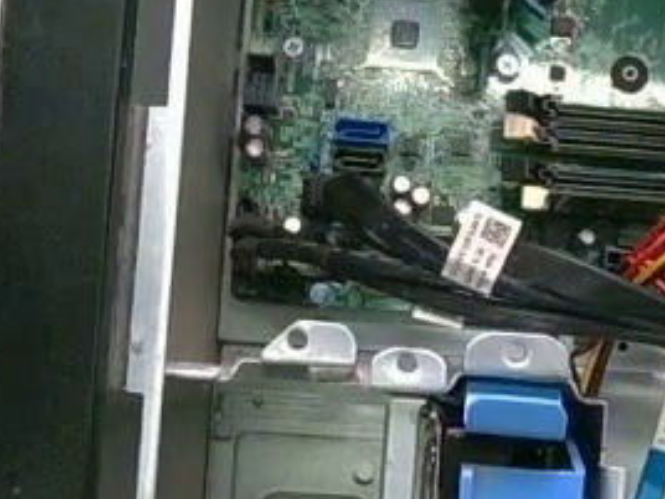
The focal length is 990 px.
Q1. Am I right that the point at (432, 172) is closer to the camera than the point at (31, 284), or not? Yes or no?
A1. No

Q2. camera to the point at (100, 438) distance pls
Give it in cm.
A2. 15.2

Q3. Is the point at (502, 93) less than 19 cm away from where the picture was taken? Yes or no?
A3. No

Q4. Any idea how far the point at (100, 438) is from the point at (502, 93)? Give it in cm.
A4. 19.7

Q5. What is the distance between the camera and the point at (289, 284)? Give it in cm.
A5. 30.4

